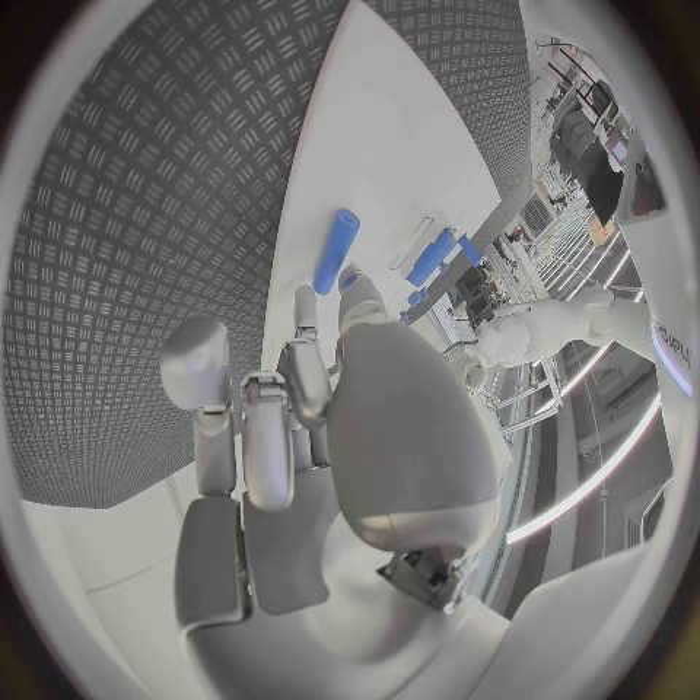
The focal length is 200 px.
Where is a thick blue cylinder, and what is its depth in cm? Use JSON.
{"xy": [346, 225], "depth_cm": 9.9}
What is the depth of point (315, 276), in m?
0.131
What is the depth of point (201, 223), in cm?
6.6
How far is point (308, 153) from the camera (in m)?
0.067
